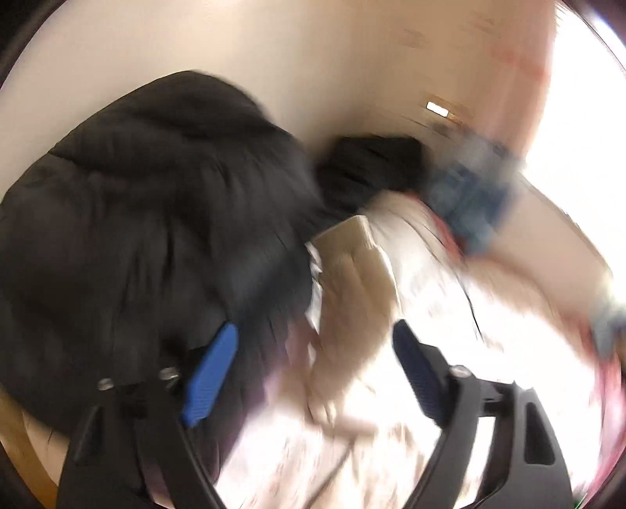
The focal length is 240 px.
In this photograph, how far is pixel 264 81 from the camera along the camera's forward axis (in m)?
0.422

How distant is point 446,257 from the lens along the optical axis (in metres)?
0.771

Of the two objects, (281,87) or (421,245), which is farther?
(421,245)

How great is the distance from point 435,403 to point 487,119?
96.1 centimetres

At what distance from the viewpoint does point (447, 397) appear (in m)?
0.060

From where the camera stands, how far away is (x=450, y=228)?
2.813 ft

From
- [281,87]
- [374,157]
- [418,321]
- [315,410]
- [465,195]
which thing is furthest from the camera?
[465,195]

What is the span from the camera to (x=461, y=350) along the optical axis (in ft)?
1.746

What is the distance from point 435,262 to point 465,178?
0.362 meters

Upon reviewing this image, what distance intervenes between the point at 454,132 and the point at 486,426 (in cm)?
98.3

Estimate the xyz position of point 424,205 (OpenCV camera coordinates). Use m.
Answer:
(0.406, -0.205, 0.798)

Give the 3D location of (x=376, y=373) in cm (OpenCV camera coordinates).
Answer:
(12.5, 22.5, 43.5)

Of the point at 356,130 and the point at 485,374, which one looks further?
the point at 356,130

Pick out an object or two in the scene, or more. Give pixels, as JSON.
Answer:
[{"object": "blurred cream sleeve", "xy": [352, 282]}]

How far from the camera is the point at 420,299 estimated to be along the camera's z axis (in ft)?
2.074

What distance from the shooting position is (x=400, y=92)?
0.785 meters

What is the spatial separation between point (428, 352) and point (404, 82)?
43.14 inches

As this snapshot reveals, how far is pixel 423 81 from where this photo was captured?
713 mm
